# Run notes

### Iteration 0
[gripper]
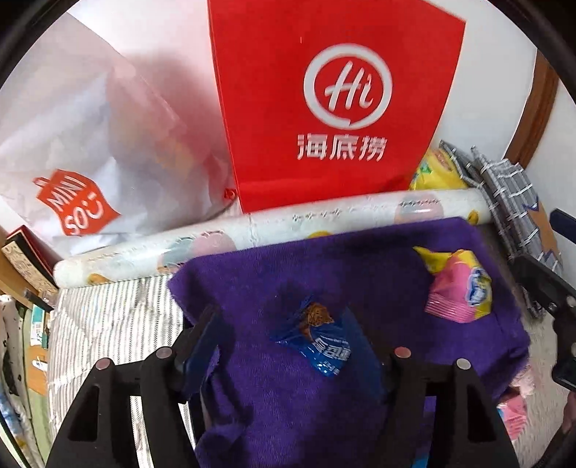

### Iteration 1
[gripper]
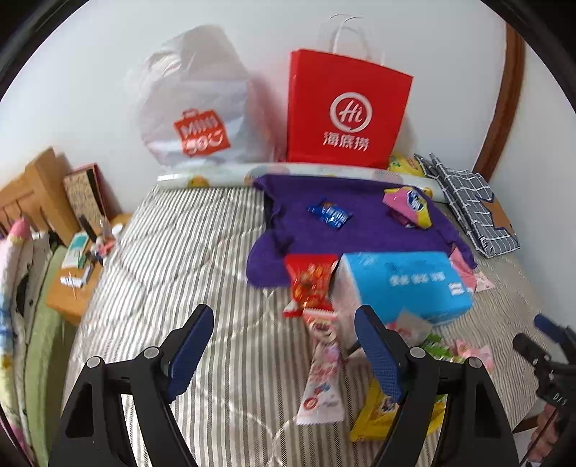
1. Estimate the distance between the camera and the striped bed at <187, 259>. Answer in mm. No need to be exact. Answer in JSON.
{"answer_mm": 275}
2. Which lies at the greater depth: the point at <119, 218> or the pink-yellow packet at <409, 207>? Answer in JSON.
{"answer": "point at <119, 218>"}
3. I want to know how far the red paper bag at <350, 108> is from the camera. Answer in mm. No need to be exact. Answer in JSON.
{"answer_mm": 346}
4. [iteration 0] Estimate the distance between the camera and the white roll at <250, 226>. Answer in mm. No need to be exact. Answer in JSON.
{"answer_mm": 200}
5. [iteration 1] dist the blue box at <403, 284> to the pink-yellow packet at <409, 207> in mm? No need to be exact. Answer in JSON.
{"answer_mm": 180}
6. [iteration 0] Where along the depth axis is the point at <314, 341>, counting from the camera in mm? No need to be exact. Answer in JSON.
{"answer_mm": 157}
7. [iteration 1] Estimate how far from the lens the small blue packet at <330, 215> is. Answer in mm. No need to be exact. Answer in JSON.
{"answer_mm": 330}
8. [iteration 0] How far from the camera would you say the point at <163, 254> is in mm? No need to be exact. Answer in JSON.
{"answer_mm": 186}
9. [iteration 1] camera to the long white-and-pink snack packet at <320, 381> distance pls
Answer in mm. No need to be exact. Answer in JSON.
{"answer_mm": 157}
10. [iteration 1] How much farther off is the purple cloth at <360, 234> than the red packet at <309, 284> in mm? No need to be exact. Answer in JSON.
{"answer_mm": 105}
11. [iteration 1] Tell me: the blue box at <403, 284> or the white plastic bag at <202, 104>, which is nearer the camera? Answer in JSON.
{"answer": "blue box"}
